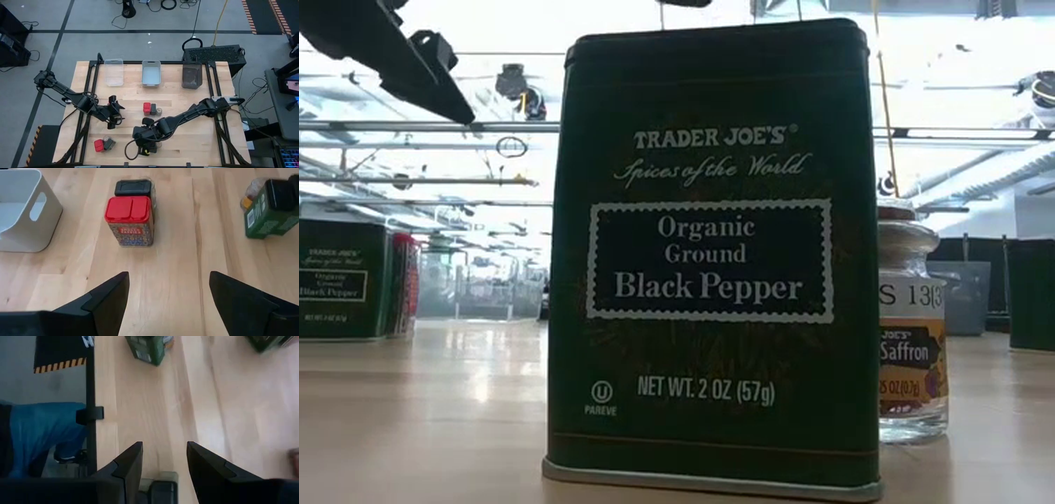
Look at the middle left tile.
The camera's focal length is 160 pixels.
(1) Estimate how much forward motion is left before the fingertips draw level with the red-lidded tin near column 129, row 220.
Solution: 133 mm
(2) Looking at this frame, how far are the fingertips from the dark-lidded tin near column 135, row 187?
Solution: 190 mm
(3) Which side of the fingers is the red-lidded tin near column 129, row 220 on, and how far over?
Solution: Left: 44 mm
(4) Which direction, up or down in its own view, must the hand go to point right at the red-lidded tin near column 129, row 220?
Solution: Up
